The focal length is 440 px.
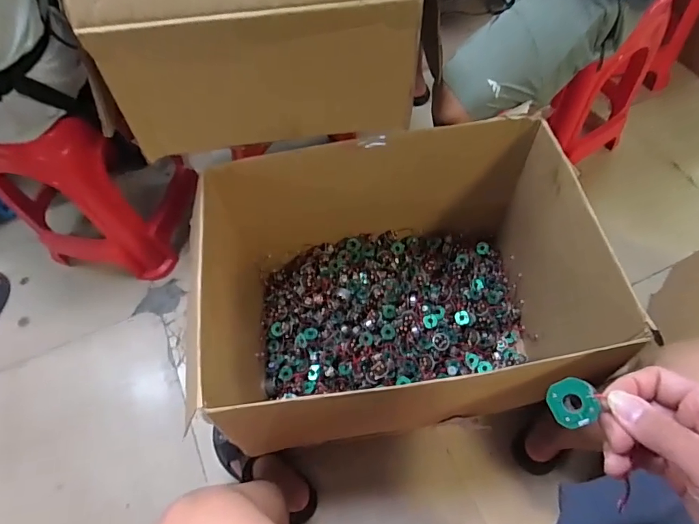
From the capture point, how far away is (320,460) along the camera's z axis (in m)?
0.958

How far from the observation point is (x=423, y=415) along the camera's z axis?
72.0 centimetres

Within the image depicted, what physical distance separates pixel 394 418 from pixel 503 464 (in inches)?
14.81

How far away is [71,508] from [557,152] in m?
1.232

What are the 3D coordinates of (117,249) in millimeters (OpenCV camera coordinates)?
(-593, -33, 1151)

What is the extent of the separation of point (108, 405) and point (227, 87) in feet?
2.673

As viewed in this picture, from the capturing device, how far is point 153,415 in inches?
41.36

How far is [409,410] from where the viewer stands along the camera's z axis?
723 mm

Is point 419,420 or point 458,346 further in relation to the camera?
point 458,346

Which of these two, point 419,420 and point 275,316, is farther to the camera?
point 275,316

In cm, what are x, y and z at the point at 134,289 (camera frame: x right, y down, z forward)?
(-57.2, 7.4, 119.7)

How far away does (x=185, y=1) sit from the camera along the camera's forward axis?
55.0 centimetres

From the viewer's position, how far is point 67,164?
36.35 inches

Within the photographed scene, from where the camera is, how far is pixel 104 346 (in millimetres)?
1120

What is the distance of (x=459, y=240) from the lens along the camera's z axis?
1.100m

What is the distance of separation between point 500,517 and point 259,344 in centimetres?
63.0

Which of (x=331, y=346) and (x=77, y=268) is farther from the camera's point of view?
(x=77, y=268)

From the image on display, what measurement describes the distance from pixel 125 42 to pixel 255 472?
774 millimetres

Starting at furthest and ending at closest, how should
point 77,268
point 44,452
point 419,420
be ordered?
point 77,268 > point 44,452 > point 419,420

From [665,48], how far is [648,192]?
0.431 m

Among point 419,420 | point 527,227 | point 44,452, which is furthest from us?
point 44,452

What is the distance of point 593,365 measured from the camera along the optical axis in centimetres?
61.6

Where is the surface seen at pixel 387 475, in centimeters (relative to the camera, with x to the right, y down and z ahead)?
(8.4, 47.1, 96.6)
